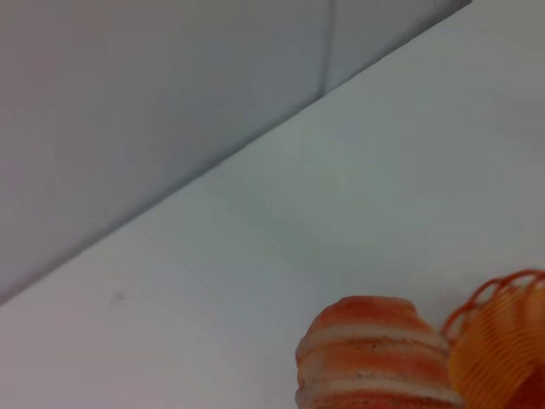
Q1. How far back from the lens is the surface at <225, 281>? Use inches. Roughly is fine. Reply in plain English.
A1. The camera sees the surface at <225, 281> at a depth of 16 inches.

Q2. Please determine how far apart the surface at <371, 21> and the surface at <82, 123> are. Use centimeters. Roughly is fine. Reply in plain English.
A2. Measured point to point, the surface at <371, 21> and the surface at <82, 123> are 33 centimeters apart.

